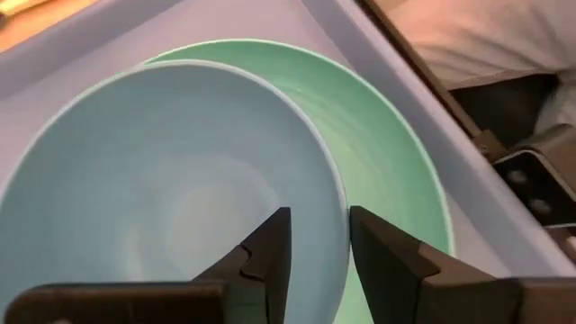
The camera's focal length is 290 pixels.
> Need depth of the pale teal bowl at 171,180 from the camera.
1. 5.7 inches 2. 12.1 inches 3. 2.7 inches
1. 5.7 inches
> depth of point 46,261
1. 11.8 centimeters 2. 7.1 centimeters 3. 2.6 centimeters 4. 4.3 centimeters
1. 11.8 centimeters
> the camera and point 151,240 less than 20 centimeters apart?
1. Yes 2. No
1. Yes
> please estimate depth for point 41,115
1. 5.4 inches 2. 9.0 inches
2. 9.0 inches
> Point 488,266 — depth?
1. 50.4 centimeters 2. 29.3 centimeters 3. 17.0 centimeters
3. 17.0 centimeters
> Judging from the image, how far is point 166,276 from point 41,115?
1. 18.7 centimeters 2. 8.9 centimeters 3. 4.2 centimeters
1. 18.7 centimeters
